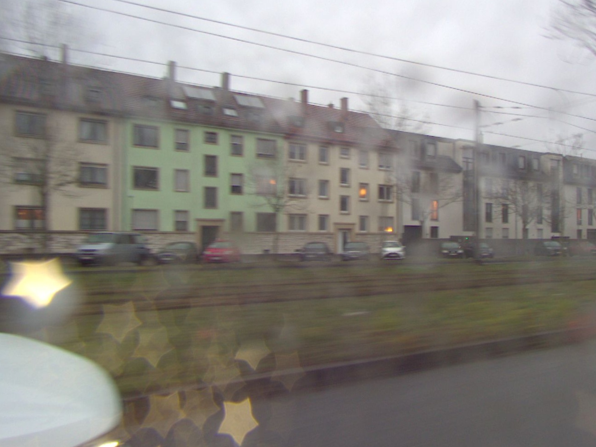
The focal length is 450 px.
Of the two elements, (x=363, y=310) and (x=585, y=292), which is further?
(x=585, y=292)

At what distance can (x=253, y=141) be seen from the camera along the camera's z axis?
39.7 metres

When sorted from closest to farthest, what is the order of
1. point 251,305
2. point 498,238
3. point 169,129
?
point 251,305, point 169,129, point 498,238

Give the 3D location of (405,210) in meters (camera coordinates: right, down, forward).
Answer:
(11.36, -1.29, 47.27)

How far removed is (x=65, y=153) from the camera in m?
33.4

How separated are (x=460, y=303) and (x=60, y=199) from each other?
32187 millimetres

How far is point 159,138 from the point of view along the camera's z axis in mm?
36238

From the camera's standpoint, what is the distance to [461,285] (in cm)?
1096

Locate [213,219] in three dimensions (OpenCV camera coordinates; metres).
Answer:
(-6.94, -0.32, 37.91)

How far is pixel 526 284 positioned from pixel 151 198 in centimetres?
3011

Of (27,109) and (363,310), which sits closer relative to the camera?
(363,310)

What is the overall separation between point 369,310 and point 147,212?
3111cm

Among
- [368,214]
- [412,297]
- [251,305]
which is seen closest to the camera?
[251,305]

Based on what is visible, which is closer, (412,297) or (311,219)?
(412,297)

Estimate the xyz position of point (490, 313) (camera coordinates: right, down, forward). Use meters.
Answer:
(3.06, 1.37, 7.05)

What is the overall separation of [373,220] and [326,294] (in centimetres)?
3625

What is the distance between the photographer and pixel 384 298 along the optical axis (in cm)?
911

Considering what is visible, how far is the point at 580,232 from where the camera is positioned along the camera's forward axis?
61.2 metres

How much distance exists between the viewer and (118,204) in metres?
34.8

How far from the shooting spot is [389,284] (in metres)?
11.7

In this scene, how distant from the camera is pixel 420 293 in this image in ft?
31.1

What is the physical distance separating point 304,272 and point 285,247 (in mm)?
25308

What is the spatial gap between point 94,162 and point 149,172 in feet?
22.1
